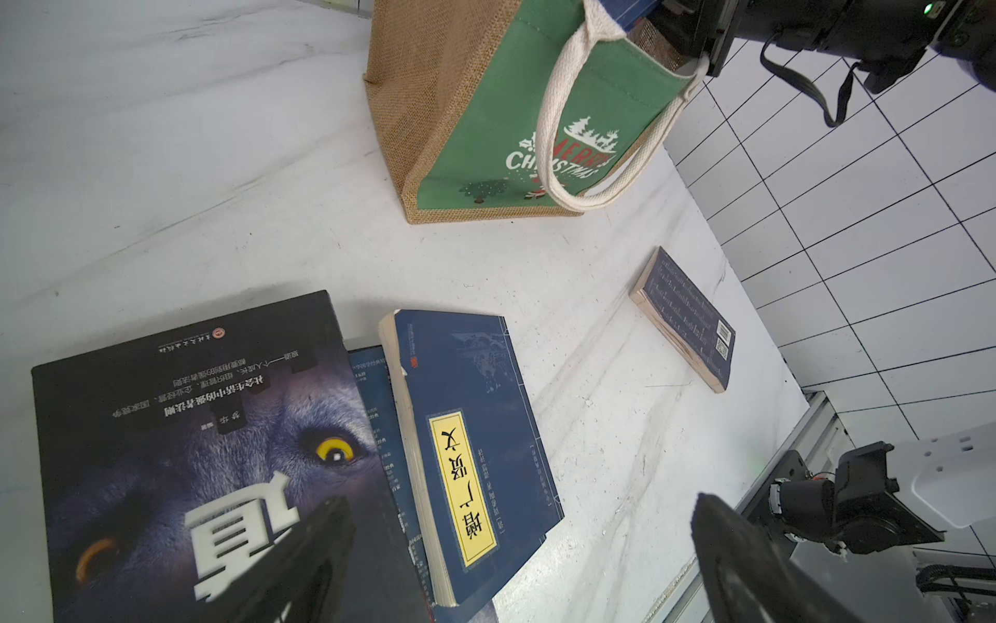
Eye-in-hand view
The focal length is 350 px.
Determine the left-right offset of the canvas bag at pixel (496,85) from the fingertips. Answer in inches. That's 0.5in left.
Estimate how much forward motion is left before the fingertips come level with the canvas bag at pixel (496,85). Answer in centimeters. About 22.2cm.
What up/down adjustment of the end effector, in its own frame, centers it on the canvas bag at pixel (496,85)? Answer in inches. Go 4.4in up.
